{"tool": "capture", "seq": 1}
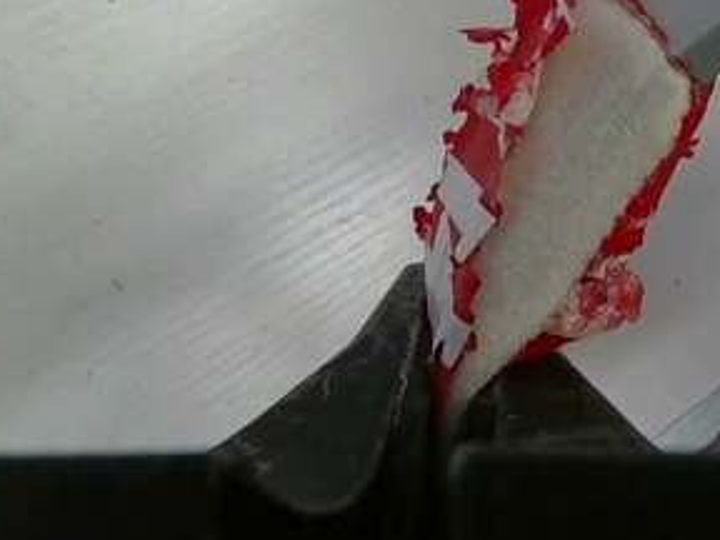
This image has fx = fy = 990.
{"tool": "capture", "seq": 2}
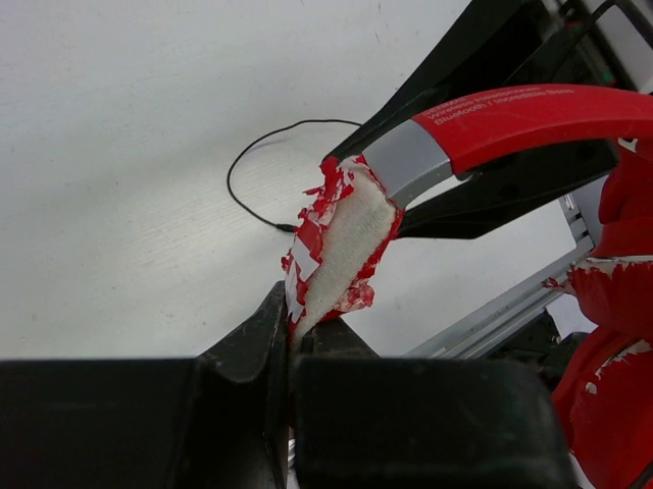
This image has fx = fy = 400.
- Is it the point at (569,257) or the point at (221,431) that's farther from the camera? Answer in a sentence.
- It would be the point at (569,257).
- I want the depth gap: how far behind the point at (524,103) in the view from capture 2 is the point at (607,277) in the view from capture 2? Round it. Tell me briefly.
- Close to 3 centimetres.
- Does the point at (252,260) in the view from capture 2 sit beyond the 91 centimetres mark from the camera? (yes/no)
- no
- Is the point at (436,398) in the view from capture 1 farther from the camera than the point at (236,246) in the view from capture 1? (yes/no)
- no
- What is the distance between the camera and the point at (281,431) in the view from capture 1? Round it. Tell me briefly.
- About 9 centimetres.
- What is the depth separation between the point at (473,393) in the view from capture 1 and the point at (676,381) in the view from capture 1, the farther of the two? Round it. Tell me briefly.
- 22 centimetres.
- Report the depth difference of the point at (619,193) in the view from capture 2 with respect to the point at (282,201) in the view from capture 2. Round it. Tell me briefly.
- Estimated -32 centimetres.
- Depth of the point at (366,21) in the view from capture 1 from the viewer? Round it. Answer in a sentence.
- Its depth is about 27 centimetres.
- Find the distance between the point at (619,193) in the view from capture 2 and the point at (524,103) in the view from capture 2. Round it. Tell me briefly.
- Straight line: 6 centimetres.
